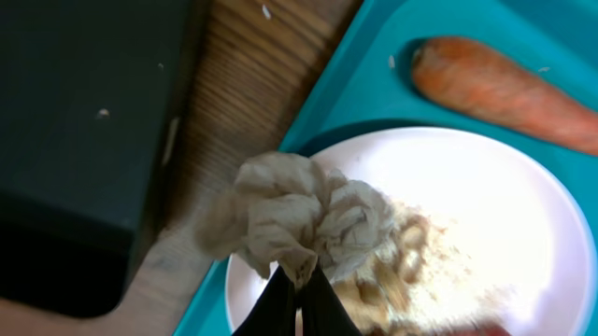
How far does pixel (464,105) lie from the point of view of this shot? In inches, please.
5.1 in

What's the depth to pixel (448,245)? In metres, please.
0.158 m

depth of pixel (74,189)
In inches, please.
6.6 in

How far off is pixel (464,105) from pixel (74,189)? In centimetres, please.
20.5 cm

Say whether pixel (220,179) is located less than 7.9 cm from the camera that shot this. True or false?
False

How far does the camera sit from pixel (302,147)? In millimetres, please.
153 mm

